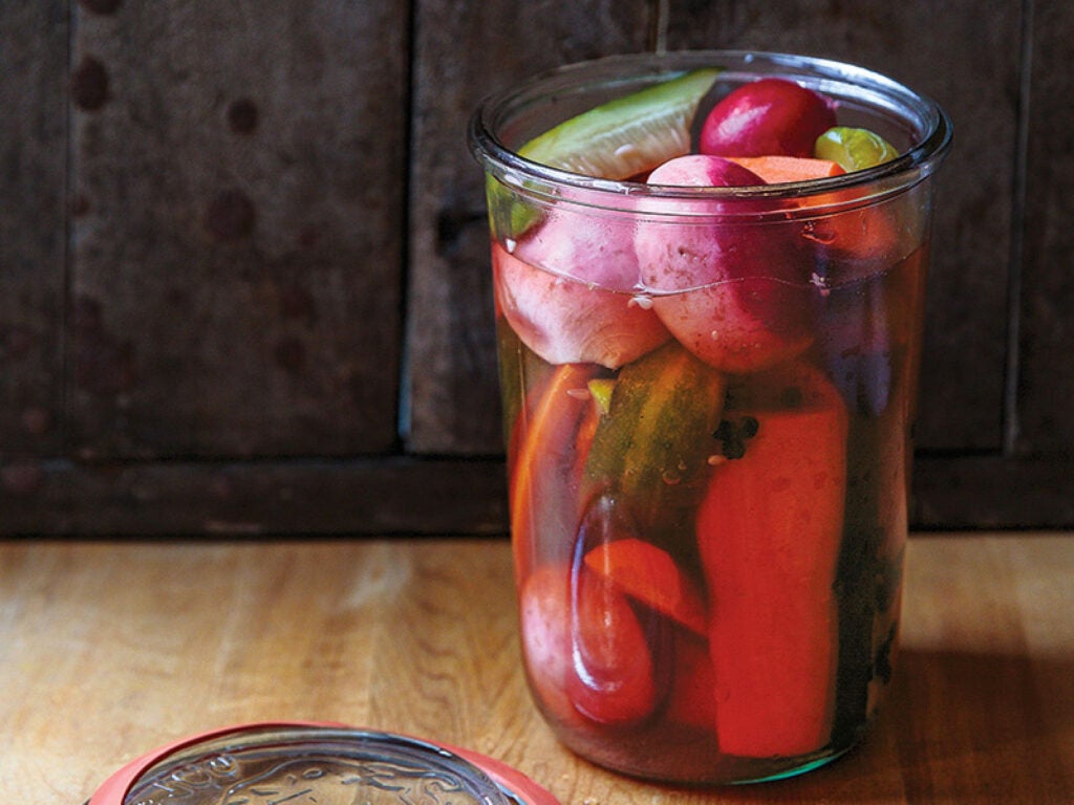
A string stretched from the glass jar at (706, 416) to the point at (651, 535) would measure 3.2 centimeters.
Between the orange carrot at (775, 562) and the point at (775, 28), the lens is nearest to the orange carrot at (775, 562).
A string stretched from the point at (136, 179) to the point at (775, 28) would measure 17.5 centimeters.
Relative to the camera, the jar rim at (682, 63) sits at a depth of 54.5 centimeters.
